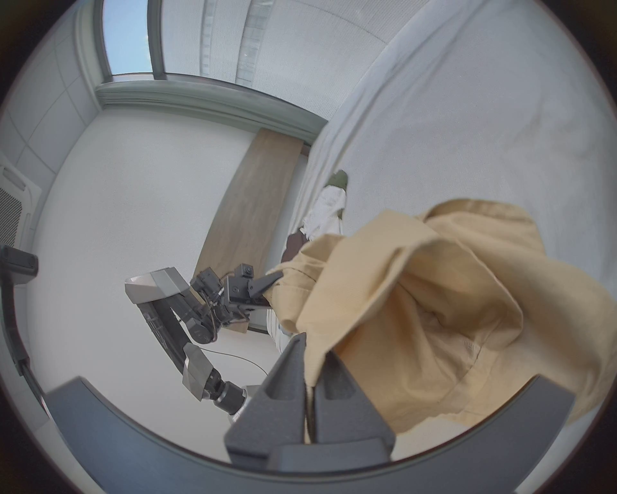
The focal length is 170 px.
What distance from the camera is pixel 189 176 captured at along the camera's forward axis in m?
0.988

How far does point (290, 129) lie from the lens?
116.2cm

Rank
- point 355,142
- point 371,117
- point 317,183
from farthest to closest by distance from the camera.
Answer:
1. point 317,183
2. point 355,142
3. point 371,117

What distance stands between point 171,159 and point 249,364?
1.570 m

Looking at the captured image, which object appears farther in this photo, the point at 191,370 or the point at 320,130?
the point at 320,130

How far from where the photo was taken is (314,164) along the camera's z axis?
95.7 cm

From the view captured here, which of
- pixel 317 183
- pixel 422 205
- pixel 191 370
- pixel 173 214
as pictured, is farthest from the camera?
pixel 173 214

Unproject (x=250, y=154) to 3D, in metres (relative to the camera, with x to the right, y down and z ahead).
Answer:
(-0.430, -0.692, 1.115)

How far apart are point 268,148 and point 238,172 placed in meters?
0.321

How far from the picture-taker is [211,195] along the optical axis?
1.024 meters

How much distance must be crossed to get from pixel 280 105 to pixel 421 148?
1210 mm

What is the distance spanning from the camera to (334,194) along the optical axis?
1.526 feet

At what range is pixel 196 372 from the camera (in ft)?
0.999

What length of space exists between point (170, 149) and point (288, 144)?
96.0 cm

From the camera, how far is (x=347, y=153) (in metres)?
0.530

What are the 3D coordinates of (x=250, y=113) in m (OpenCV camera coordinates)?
(-0.442, -1.028, 1.033)

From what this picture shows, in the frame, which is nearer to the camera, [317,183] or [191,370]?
[191,370]

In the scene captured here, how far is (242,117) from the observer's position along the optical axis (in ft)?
3.527

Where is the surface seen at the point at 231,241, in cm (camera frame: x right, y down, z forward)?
(-46.5, -3.8, 96.2)

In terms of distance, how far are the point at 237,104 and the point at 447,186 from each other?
1.428 meters

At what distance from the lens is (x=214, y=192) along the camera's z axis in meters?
1.035

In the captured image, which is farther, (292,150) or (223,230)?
(292,150)

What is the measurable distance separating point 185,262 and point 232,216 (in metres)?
0.415
